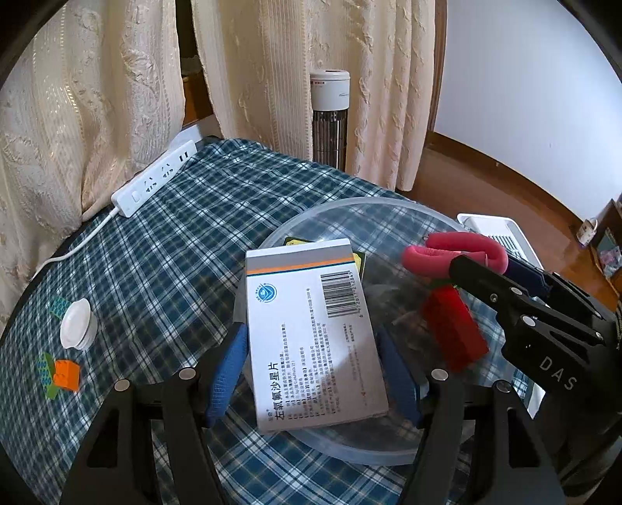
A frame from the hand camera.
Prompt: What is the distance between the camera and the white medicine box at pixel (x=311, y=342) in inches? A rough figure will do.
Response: About 4 in.

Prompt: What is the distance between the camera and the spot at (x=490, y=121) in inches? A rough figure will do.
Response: About 57 in.

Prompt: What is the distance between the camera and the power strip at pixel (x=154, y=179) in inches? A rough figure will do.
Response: About 13 in.

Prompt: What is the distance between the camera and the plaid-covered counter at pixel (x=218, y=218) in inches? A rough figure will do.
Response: About 11 in.

